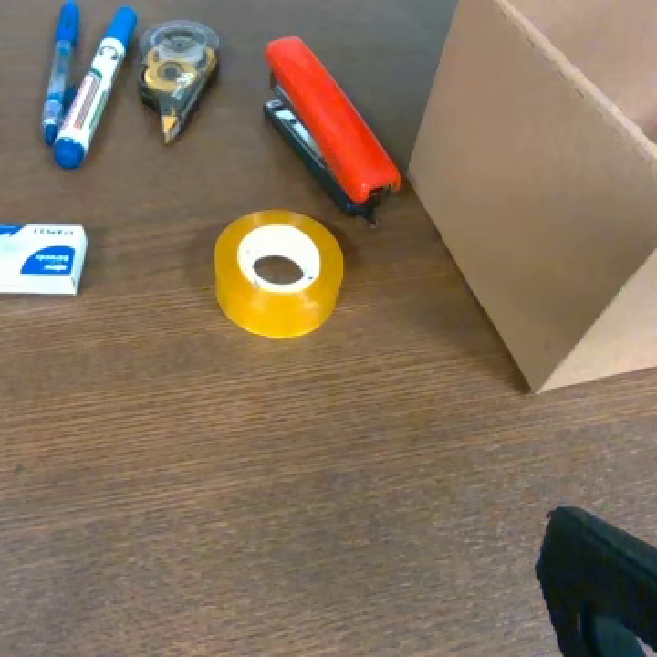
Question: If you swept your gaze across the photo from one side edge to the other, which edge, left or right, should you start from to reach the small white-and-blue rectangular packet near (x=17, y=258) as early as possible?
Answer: left

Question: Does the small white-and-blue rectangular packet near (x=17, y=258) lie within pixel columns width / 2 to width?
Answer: no

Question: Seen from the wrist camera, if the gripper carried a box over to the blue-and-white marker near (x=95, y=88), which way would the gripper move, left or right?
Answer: left

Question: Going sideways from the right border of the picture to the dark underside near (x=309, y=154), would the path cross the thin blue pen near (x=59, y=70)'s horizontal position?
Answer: no

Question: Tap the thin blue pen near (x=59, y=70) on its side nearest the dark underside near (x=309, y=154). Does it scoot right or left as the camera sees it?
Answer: left

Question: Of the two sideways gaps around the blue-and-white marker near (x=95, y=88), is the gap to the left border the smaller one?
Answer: yes

